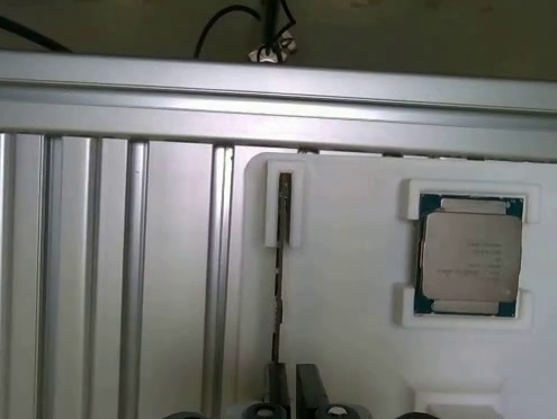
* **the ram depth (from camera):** 18.6 cm
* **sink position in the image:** sink not found
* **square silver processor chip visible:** true
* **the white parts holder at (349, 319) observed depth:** 20.2 cm
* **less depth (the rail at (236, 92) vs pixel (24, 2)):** the rail at (236, 92)
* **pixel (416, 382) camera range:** 20.4 cm
